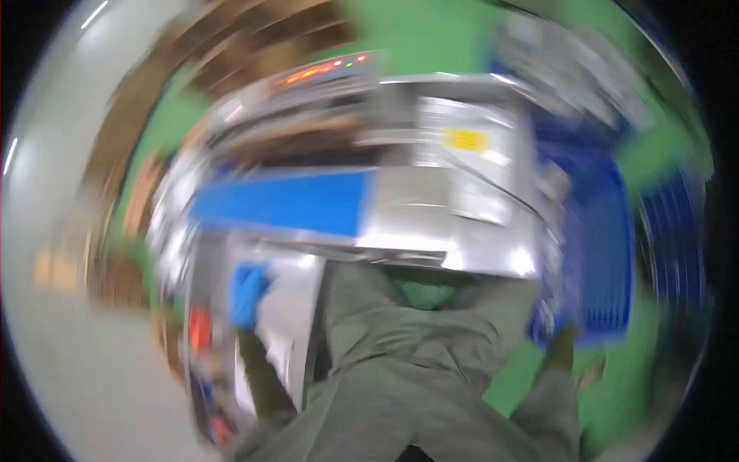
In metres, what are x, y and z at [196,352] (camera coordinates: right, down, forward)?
(-0.603, 0.426, 0.637)

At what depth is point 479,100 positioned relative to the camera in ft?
1.64

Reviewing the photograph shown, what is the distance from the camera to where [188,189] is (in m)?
0.73

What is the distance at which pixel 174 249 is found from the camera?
73.6 cm

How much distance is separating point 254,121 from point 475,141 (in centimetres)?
53.3

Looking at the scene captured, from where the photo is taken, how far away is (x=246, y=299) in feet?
1.23

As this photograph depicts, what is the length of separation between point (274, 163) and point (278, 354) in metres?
0.58

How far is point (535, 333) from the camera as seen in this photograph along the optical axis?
1.480ft

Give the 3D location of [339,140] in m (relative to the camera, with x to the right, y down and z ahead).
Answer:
(-0.041, -0.189, 0.445)

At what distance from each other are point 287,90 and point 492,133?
0.51 metres

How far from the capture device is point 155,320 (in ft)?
4.75

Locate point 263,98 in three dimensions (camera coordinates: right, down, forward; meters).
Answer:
(-0.216, -0.309, 0.433)

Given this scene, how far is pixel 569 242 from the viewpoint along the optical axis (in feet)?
2.18

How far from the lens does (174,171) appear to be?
79.7cm

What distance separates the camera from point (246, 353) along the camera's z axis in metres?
0.36
